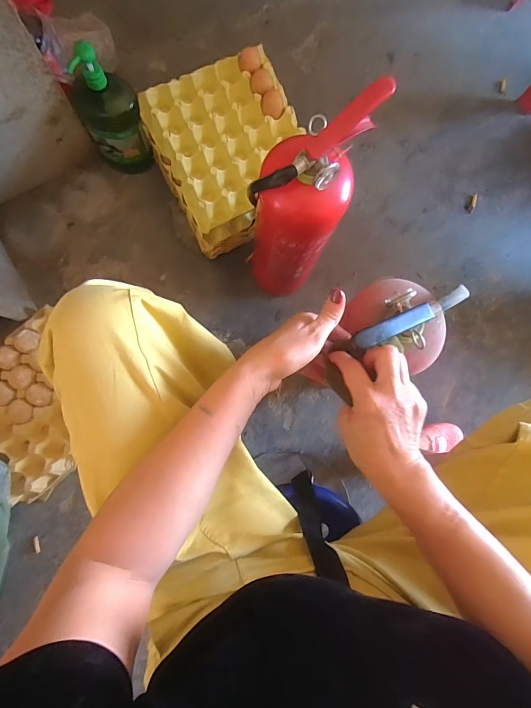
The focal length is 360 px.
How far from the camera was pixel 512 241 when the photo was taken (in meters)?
0.902

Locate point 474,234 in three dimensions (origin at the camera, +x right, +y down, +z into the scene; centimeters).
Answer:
(51.5, -29.4, 89.5)

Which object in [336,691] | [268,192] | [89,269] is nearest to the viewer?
[336,691]

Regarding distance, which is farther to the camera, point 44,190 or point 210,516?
point 44,190

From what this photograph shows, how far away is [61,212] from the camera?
814 millimetres

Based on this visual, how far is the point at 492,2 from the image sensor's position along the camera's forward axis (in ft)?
3.207

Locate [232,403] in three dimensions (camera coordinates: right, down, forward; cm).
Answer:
(-3.1, 4.7, 34.4)

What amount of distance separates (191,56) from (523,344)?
1.073 m

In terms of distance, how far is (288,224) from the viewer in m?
0.518

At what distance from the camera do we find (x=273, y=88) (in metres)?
0.683

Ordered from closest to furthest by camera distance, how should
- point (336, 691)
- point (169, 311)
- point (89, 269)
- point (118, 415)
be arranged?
point (336, 691) < point (118, 415) < point (169, 311) < point (89, 269)

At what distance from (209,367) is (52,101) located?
610mm

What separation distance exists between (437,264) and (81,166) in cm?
86.1

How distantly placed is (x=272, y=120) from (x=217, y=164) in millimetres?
133

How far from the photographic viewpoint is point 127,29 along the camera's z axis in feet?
2.704

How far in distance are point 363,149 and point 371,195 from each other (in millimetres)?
124

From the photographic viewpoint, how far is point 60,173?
802 mm

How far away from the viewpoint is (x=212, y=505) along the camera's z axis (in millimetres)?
392

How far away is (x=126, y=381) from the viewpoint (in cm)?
34.0

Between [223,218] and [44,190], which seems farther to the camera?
[44,190]

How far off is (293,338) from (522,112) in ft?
3.492

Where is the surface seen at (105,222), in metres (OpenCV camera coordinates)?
(-0.360, -0.297, 0.819)

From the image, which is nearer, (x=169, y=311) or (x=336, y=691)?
(x=336, y=691)
